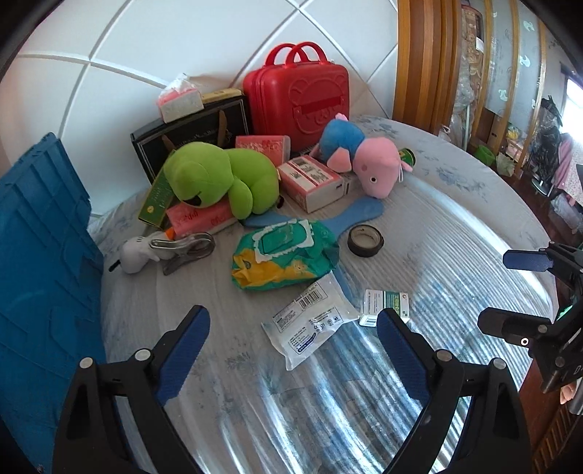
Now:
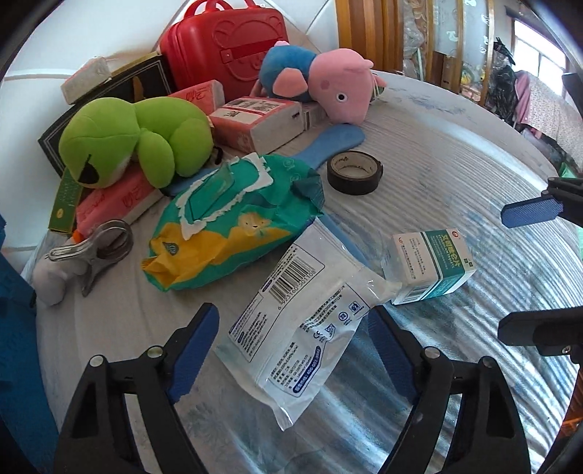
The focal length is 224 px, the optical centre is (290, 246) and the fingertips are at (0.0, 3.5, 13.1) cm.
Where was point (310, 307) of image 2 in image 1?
[316, 313]
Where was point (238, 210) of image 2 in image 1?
[292, 257]
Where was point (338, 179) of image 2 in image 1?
[353, 244]
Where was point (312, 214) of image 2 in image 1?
[329, 268]
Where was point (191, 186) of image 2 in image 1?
[264, 229]
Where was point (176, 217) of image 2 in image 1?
[252, 246]
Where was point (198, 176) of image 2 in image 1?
[267, 218]
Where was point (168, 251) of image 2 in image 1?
[245, 266]
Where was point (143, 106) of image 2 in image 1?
[235, 158]
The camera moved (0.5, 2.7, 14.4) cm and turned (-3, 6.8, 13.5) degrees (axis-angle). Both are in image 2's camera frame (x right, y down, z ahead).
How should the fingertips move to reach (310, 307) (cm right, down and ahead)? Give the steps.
Same point in image 1: (316, 313)
Lens distortion: too large to triangulate
Depth ≈ 11.6 cm
Right of the camera = (x − centre x) × depth ÷ focal length = (310 − 290) × 11.6 ÷ 224 = 1.0 cm
Down from the camera = (y − centre y) × depth ÷ focal length = (307 − 246) × 11.6 ÷ 224 = 3.2 cm
Offset = (right, down, depth) − fingertips = (1.0, 3.2, 11.6) − (0.0, 3.5, 13.1) = (1.0, -0.3, -1.5) cm
Between the fingers? yes
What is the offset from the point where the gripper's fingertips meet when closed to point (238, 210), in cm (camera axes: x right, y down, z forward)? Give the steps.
Same point in image 1: (292, 257)
Lens distortion: small
With the camera's turn undone = (292, 257) rotated by (3, -6.8, -13.5) degrees = (267, 248)
Disparity in y = 248 − 210 = 38 px
Pixels from centre = 248 − 246 = 2 px
Depth = (focal length × move down − pixels from centre × move ahead) ÷ disparity = (224 × 2.7 − 2 × 14.4) ÷ 38 = (604.8 − 28.8) ÷ 38 = 576 ÷ 38 = 15.2 cm
Right of the camera = (x − centre x) × depth ÷ focal length = (238 − 290) × 15.2 ÷ 224 = -3.5 cm
Down from the camera = (y − centre y) × depth ÷ focal length = (210 − 246) × 15.2 ÷ 224 = -2.4 cm
Offset = (right, down, depth) − fingertips = (-3.5, -2.4, 15.2) − (0.0, 3.5, 13.1) = (-3.5, -5.9, 2.1) cm
Between the fingers? no
